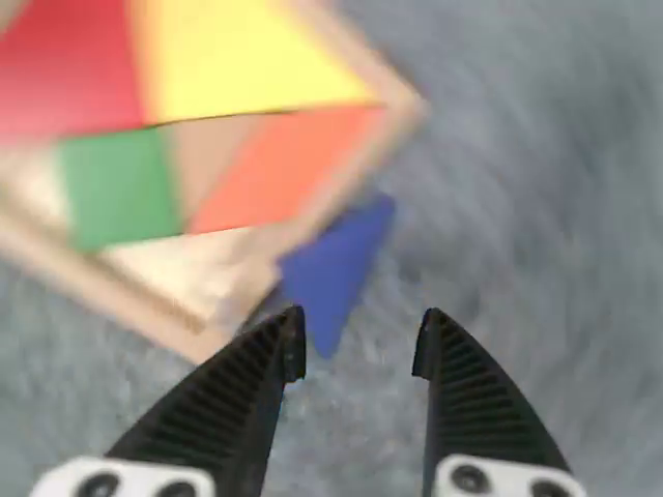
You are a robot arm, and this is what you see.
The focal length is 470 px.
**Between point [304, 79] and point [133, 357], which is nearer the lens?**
point [304, 79]

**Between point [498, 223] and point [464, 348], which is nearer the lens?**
point [464, 348]

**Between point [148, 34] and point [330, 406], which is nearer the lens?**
point [148, 34]

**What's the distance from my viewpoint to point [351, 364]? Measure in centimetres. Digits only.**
19.0

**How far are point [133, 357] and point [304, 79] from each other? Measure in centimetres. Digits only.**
12.1

